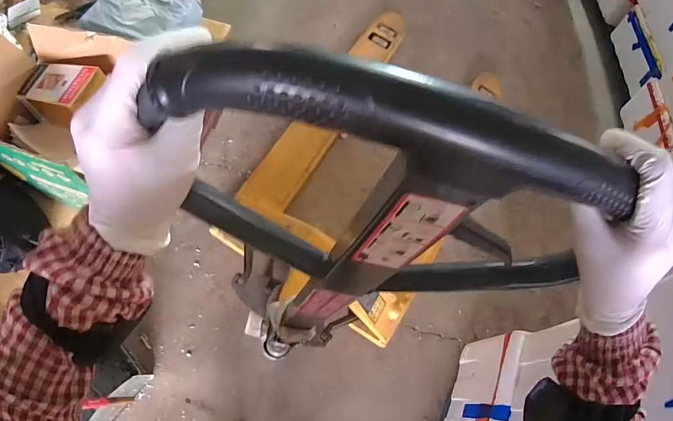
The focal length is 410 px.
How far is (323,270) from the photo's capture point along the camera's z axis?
395mm

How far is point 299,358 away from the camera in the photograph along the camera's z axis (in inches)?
50.03

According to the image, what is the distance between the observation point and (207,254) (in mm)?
1253

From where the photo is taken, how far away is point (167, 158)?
20.1 centimetres

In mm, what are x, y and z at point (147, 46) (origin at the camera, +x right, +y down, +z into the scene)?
(-91, -81, 176)

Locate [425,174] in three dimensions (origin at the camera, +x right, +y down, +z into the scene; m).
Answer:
(0.044, -0.017, 0.201)

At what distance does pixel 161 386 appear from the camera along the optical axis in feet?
3.630

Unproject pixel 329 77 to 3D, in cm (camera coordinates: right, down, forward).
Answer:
(-0.2, -5.2, 15.7)

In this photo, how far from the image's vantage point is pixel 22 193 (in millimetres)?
793

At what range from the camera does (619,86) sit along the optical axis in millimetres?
2090

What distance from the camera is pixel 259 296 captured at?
108.8cm

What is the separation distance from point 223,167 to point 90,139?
126.8 centimetres

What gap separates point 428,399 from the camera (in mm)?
1328
